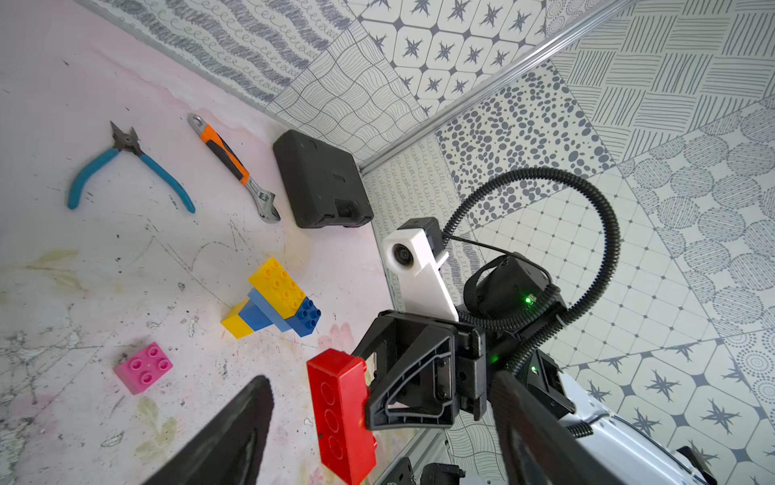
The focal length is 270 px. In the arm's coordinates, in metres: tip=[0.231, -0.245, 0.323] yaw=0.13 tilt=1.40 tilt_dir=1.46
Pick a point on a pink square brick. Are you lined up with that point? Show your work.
Pink square brick: at (143, 367)
Going straight down, the gripper lands at: (77, 474)
Gap right in the picture: about -0.002 m
Gap up in the picture: about 0.075 m
Picture right, in the arm's axes = (cos(yaw), sin(yaw)) = (cos(0.13), sin(0.13)) = (0.992, 0.130)
Picture up, in the arm's axes = (-sin(yaw), cos(yaw)) = (-0.130, 0.992)
Move = gap right * picture right + gap up * picture up = -0.002 * (0.992, 0.130) + 0.075 * (-0.130, 0.992) = (-0.012, 0.074) m
Goal = tip + move = (0.231, -0.245) + (-0.012, 0.074) = (0.219, -0.171) m
Length of the move = sqrt((-0.012)^2 + 0.074^2) = 0.075 m
Lined up (within 0.02 m)? 0.075 >= 0.02, so no
